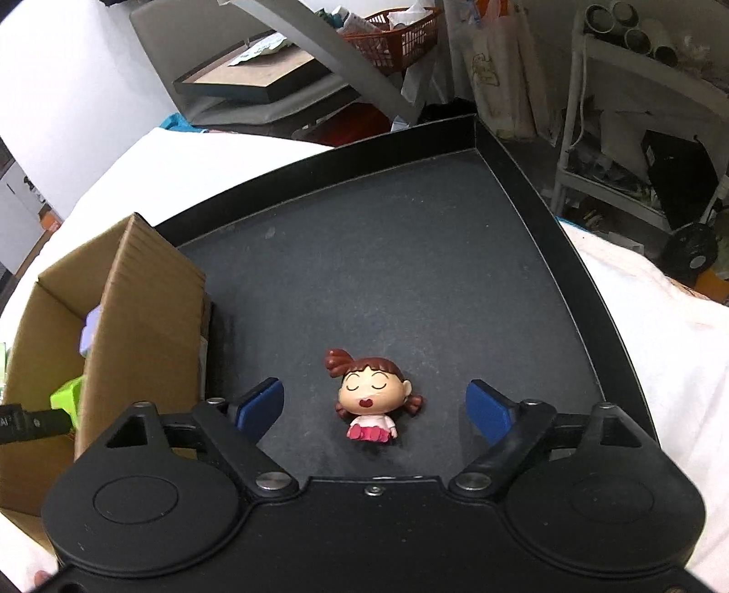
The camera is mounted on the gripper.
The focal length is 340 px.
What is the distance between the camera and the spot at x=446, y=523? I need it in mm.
~46 mm
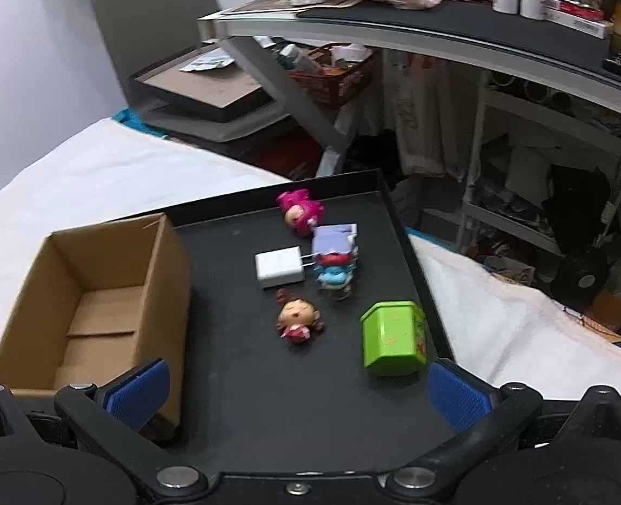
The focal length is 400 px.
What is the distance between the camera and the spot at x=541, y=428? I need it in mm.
~76 mm
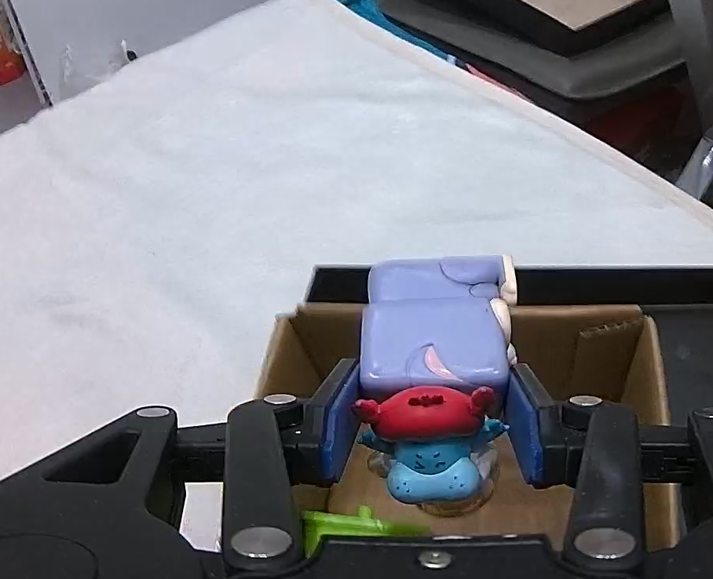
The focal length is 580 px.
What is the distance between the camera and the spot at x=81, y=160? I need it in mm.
~502 mm
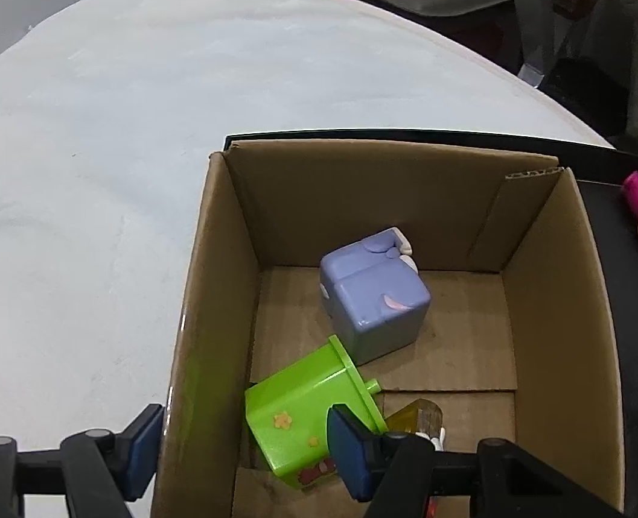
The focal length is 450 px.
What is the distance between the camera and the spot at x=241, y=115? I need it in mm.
~315 mm
